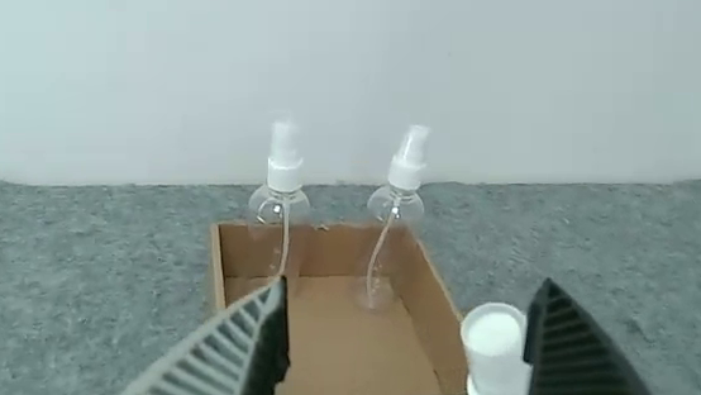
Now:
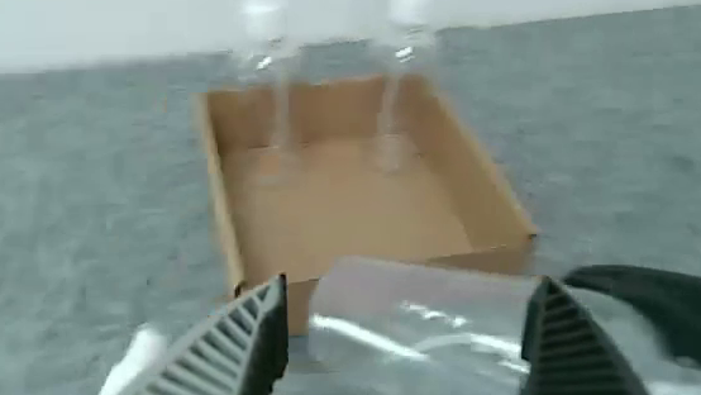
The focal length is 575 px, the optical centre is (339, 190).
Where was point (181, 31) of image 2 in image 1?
[202, 163]
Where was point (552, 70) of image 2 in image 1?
[523, 230]
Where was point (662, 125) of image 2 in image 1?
[619, 290]
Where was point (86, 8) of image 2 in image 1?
[123, 138]
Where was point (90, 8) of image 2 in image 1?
[126, 138]
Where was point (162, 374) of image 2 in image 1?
on the gripper
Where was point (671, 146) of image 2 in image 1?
[626, 310]
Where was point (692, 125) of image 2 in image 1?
[645, 293]
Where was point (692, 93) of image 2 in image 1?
[646, 263]
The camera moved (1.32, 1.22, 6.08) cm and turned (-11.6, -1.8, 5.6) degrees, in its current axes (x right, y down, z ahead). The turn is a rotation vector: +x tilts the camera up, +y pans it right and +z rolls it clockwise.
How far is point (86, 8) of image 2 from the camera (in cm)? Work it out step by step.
Match in image 1: (123, 138)
Lens distortion: small
Corrected for the turn = (123, 138) rotated by (11.6, 1.8, -5.6) degrees = (126, 40)
Disparity in x = 126 - 86 = 40 px
Pixels from centre = 126 - 339 = -213 px
Depth = (focal length × move right - pixels from centre × move ahead) / disparity = (575 × 1.32 - (-213) × 6.08) / 40 = (759 - (-1295.04)) / 40 = 2054.04 / 40 = 51.4 cm
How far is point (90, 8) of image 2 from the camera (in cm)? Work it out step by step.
Match in image 1: (126, 138)
Lens distortion: small
Corrected for the turn = (126, 138) rotated by (11.6, 1.8, -5.6) degrees = (129, 39)
Disparity in x = 129 - 90 = 39 px
Pixels from centre = 129 - 339 = -210 px
Depth = (focal length × move right - pixels from centre × move ahead) / disparity = (575 × 1.32 - (-210) × 6.08) / 39 = (759 - (-1276.8)) / 39 = 2035.8 / 39 = 52.2 cm
